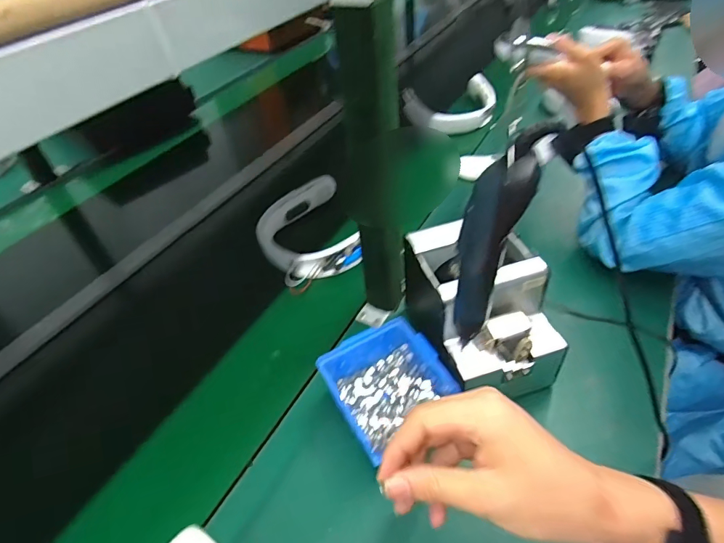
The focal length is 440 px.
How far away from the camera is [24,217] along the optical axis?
1224 mm

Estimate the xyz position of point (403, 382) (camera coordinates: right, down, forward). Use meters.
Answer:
(0.052, 0.140, 0.553)

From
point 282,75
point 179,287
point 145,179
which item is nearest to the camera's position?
point 179,287

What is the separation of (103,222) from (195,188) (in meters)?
0.290

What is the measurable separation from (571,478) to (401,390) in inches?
11.17

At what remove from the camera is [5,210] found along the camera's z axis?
1.176 m

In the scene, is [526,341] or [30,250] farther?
[30,250]

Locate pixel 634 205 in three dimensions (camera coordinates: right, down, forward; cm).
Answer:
(38.8, -9.5, 62.3)

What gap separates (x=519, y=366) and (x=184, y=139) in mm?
1189

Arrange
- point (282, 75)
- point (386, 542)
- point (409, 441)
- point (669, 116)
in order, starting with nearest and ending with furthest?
point (409, 441)
point (386, 542)
point (669, 116)
point (282, 75)

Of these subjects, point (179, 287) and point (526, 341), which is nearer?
point (526, 341)

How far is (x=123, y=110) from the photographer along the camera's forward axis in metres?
1.139

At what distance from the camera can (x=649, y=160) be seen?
634 millimetres

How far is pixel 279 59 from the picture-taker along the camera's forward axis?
5.216 feet

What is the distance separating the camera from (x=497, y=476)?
273mm

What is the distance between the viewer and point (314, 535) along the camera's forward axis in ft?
1.459

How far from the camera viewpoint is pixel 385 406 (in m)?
0.531

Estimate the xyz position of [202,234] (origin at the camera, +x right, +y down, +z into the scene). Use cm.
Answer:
(-39.9, -9.2, 109.6)

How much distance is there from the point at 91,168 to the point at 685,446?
1505 millimetres

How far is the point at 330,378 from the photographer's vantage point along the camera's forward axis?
1.662 feet

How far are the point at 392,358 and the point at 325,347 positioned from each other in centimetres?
10.9

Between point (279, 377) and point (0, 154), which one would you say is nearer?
point (279, 377)

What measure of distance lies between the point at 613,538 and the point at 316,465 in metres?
0.307
